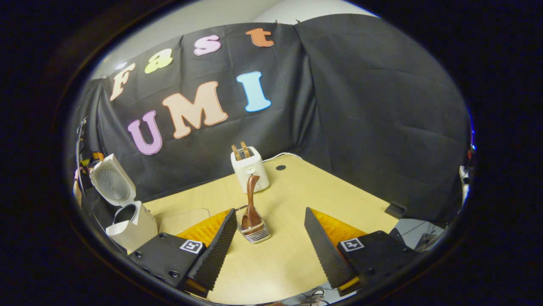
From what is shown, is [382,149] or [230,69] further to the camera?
[230,69]

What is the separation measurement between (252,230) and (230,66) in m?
1.007

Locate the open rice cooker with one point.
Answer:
(131,227)

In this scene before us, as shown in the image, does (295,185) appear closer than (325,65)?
Yes

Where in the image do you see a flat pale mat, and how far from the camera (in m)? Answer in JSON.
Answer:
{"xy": [184, 219], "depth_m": 0.455}

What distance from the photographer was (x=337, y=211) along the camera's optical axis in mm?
385

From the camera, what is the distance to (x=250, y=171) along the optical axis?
52.9 centimetres

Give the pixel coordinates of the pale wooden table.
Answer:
(297,263)

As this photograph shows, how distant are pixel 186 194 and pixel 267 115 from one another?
74.4cm

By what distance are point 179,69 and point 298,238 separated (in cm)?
116.7

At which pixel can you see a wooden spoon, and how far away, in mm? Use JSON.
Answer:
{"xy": [251, 199], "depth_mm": 355}

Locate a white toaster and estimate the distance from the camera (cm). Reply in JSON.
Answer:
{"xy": [249, 168], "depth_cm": 52.9}

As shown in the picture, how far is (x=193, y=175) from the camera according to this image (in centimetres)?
80.9

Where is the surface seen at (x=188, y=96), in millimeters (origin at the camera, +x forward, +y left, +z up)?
(647, 504, 416)

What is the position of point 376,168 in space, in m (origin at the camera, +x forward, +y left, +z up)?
(0.657, -0.650, -0.086)

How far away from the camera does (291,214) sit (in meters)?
0.425

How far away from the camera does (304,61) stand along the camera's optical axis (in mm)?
766

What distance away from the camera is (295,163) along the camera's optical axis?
78.0 centimetres

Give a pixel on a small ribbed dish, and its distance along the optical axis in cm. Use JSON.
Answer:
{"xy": [256, 233], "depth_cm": 31.5}

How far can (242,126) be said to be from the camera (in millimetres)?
824

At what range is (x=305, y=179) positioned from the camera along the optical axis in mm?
605

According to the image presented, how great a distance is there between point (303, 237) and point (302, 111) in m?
0.814

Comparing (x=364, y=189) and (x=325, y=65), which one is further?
(x=364, y=189)
